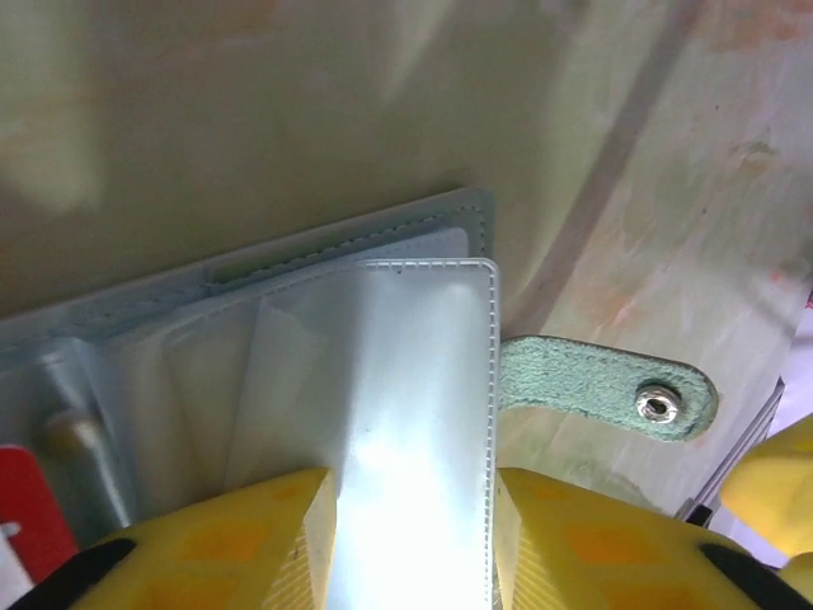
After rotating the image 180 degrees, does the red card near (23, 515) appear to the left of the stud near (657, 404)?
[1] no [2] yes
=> 1
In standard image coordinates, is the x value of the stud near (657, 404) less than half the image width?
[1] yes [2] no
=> 2
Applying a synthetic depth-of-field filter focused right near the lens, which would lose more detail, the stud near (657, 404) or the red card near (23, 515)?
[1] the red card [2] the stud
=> 2
